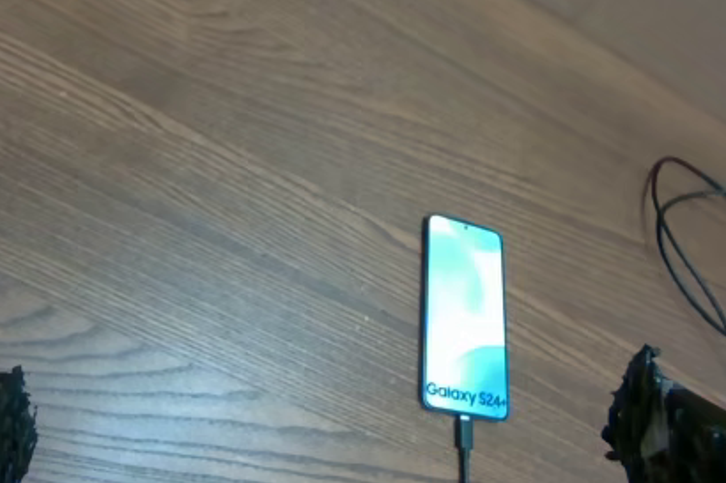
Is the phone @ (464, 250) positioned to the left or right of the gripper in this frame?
right
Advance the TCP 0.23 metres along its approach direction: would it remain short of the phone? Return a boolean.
true
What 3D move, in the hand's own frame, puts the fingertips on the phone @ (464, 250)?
right by 0.132 metres / down by 0.173 metres / forward by 0.342 metres
